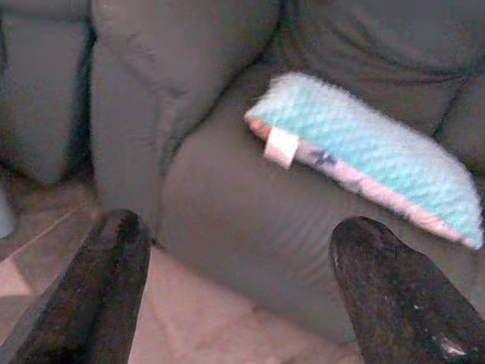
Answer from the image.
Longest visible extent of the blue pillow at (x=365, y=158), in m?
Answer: Probably 0.390 meters.
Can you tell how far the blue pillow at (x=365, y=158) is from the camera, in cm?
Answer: Roughly 55.3 centimeters.
